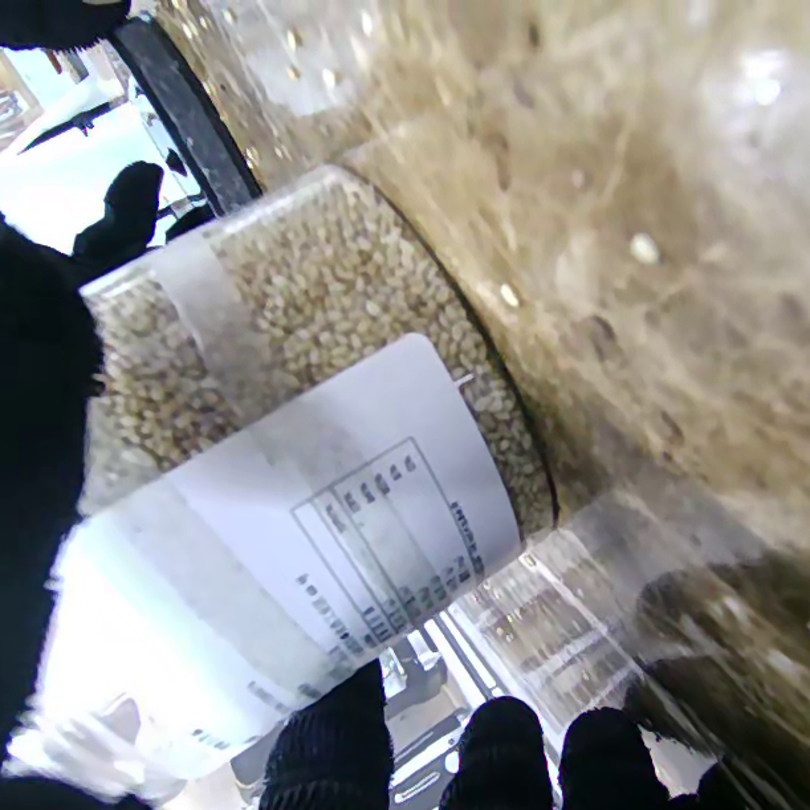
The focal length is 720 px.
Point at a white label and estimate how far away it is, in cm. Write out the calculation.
Location: (316, 534)
Endpoints: (117, 665), (484, 442)
Apparent span = sqrt((484 - 117)^2 + (665 - 442)^2) = 429 px
Physical span ≈ 5.7 cm
Depth = focal length * physical span / apparent span = 720 * 5.7 / 429 = 9.6 cm
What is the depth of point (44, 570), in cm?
6.0
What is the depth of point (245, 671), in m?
0.097
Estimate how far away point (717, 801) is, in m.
0.112
